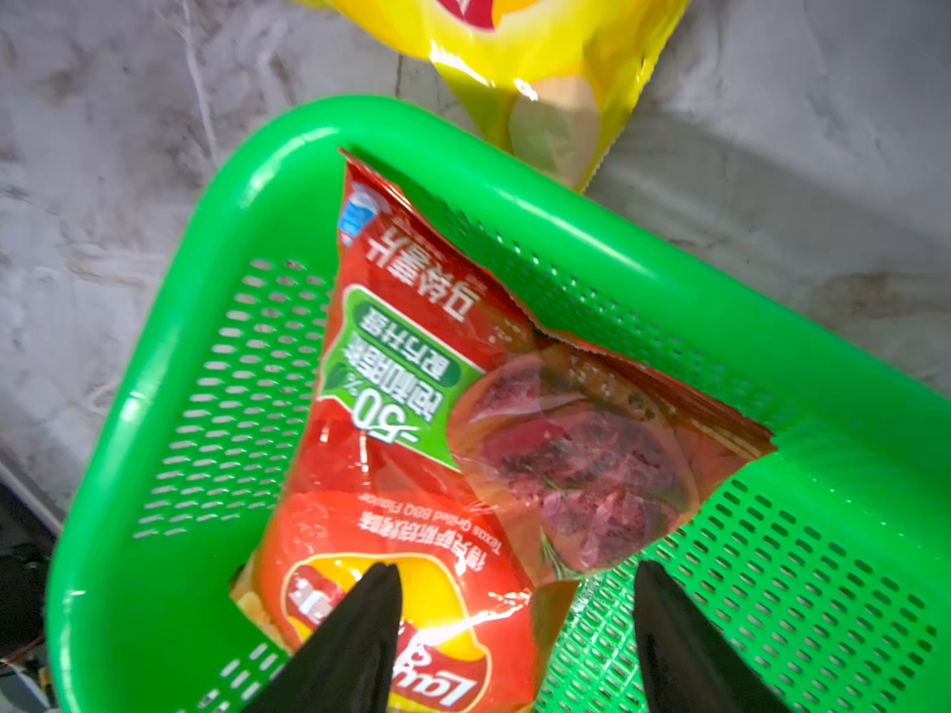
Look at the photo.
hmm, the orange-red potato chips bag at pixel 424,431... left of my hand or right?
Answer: Left
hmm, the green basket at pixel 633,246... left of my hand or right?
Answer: Right
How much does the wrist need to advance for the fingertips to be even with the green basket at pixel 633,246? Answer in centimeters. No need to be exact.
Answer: 5 cm
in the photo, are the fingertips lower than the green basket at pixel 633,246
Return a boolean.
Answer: True
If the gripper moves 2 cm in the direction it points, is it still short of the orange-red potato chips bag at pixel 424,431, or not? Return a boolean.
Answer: True
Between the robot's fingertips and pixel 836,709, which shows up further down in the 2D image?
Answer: Pixel 836,709
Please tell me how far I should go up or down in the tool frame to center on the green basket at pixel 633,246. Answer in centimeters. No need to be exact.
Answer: Up: 6 cm
